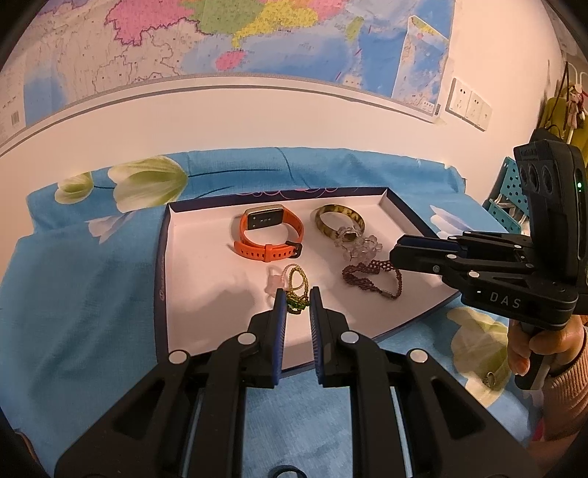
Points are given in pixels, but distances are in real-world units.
- Now find how far point (434, 197) is from point (387, 219).
- 191 millimeters.
- Point (412, 65) vs point (308, 408): is the first one nearer the camera?
- No.
- distance camera point (434, 197)
- 398 millimeters.
- Along the optical axis, what's the offset from point (210, 209) to point (387, 219)?
- 68 millimeters.
- What is the distance between the camera and point (189, 138)?
- 268 millimeters.
- What is the true 3D distance from point (456, 272) to point (189, 138)?
- 333 millimeters.
